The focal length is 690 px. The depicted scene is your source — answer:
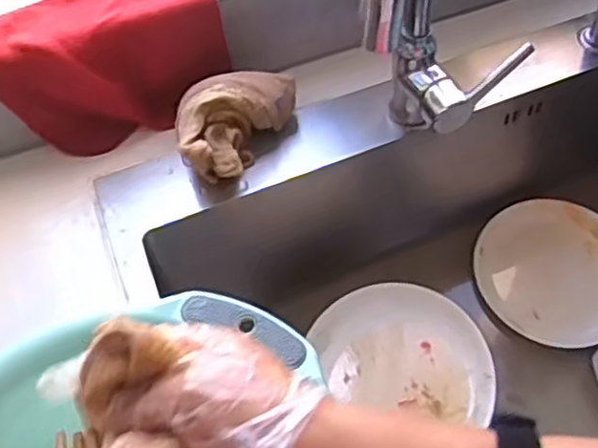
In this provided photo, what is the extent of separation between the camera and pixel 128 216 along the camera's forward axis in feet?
2.088

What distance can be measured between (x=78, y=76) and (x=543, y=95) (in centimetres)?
50.5

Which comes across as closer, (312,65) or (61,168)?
(61,168)

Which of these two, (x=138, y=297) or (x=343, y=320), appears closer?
(x=138, y=297)

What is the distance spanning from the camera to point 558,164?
85.0cm

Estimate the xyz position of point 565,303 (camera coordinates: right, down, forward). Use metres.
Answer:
(0.301, 0.089, 0.764)

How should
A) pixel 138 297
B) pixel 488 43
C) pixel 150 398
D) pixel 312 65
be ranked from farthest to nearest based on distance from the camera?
pixel 488 43 → pixel 312 65 → pixel 138 297 → pixel 150 398

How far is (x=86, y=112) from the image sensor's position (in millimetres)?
638

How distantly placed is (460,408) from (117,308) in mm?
325

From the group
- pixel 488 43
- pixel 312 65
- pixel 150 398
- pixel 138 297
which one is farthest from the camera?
pixel 488 43

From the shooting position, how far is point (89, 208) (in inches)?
24.97

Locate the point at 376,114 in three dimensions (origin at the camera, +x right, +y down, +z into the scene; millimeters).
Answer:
(83, -117, 724)

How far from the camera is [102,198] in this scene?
0.647 m

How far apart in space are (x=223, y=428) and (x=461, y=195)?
667 millimetres

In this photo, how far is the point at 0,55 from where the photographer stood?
0.588 m

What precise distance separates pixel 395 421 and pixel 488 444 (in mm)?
44

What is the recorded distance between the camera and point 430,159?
900 mm

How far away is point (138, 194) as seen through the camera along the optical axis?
0.651 metres

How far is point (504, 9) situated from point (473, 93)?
278 mm

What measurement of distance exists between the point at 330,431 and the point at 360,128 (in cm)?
44.6

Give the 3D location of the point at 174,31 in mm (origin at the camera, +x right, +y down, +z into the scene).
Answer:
(-108, -170, 609)

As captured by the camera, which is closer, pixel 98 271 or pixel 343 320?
pixel 98 271

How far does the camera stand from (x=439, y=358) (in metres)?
0.691
